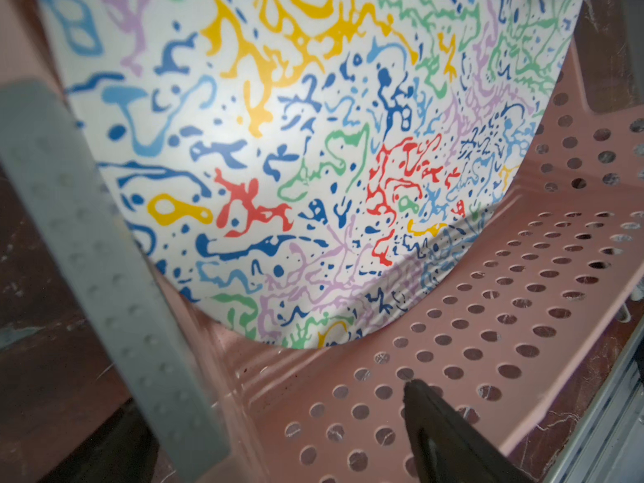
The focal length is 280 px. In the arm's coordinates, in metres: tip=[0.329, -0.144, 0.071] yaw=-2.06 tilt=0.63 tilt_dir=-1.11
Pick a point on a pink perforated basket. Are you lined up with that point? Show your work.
Pink perforated basket: pixel (499, 334)
Going straight down, the gripper lands at: (244, 342)
Offset right in the picture ≈ 0.115 m
Offset up in the picture ≈ 0.005 m
Picture right, in the arm's axes = (cos(yaw), sin(yaw)) = (cos(-2.06), sin(-2.06)) = (-0.470, -0.883)
Picture up, in the arm's axes = (-sin(yaw), cos(yaw)) = (0.883, -0.470)
Move = offset right × picture right + offset up × picture up = 0.115 × (-0.470, -0.883) + 0.005 × (0.883, -0.470) = (-0.050, -0.104) m
Target = tip + move = (0.329, -0.144) + (-0.050, -0.104) = (0.279, -0.248) m
Length of the move = √((-0.050)² + (-0.104)²) = 0.115 m
Lined up (within 0.02 m)? 0.115 ≥ 0.02, so no
